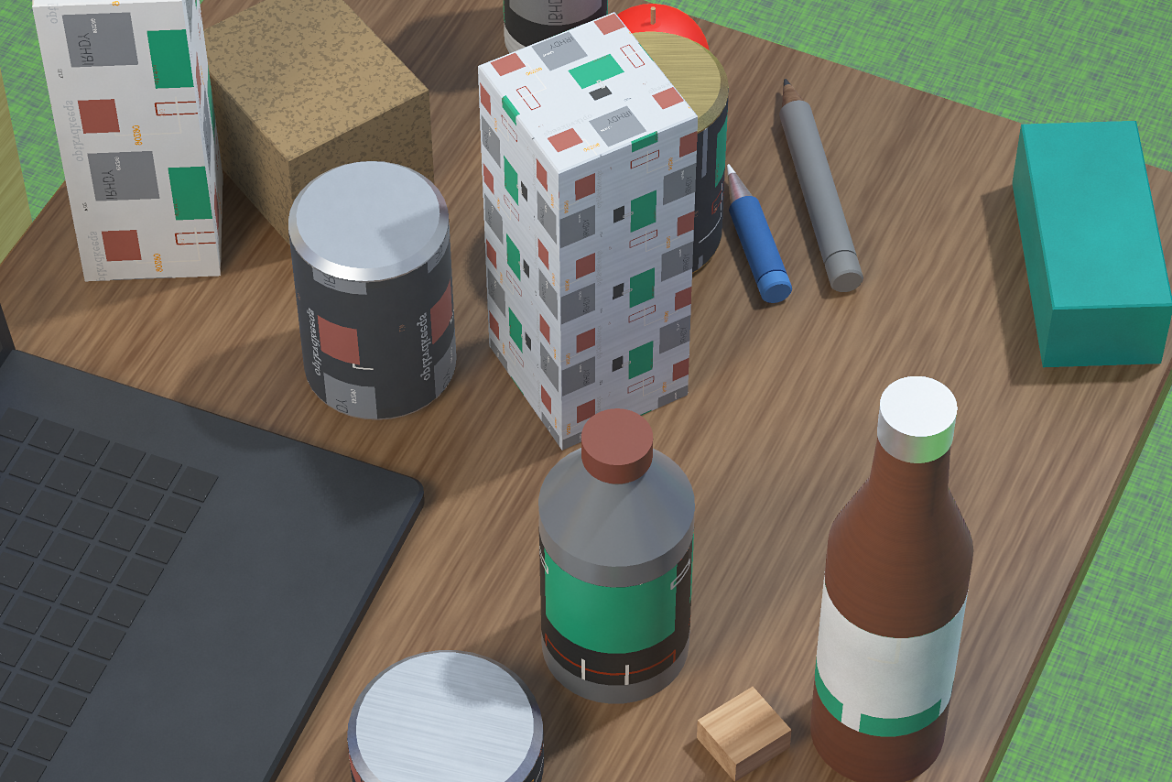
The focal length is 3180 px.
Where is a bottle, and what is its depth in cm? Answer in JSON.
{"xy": [894, 598], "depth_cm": 128.9}
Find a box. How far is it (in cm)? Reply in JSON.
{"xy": [588, 224], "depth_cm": 139.8}
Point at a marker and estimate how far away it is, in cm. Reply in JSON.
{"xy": [757, 242], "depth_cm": 157.6}
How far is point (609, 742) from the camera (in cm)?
141.2
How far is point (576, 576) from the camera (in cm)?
135.6
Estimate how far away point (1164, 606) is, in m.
2.603
